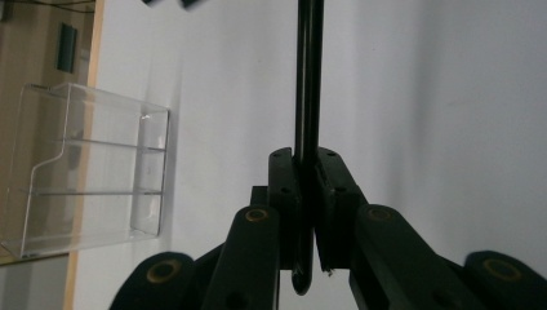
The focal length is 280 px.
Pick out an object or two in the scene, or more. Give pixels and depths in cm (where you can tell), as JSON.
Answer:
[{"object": "held pen", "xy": [307, 78]}, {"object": "organizer", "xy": [90, 169], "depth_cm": 21.8}]

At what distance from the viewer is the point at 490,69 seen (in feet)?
0.412

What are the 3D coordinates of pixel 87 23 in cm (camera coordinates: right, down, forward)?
(-89.7, -62.8, 133.1)

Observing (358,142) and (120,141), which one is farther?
(120,141)

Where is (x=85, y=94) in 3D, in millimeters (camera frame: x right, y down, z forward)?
(-147, -47, 217)

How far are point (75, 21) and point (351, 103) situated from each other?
160.0 centimetres

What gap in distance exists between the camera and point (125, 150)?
0.240 meters

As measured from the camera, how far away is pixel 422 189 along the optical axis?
0.138m

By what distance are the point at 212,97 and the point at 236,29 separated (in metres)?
0.060

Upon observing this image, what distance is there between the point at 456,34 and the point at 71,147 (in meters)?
0.255

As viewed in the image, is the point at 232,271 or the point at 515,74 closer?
the point at 232,271

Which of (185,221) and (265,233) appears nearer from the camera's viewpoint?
(265,233)

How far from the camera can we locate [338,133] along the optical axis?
0.550 ft

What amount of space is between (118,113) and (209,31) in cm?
10.7

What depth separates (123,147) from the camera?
0.782 feet

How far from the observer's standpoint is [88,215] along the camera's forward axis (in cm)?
21.7

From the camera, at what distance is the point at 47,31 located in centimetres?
120.3

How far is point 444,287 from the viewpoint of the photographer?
0.159ft
